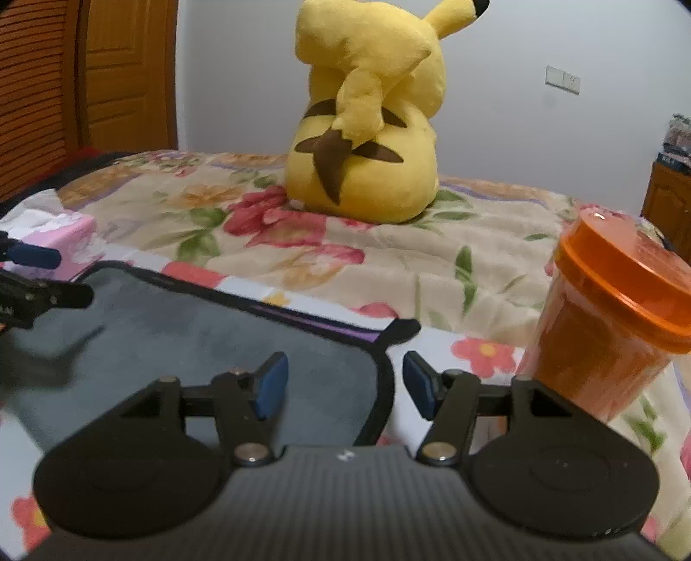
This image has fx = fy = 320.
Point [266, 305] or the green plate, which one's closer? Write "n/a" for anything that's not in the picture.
n/a
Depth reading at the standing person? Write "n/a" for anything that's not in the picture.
n/a
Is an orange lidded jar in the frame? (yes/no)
yes
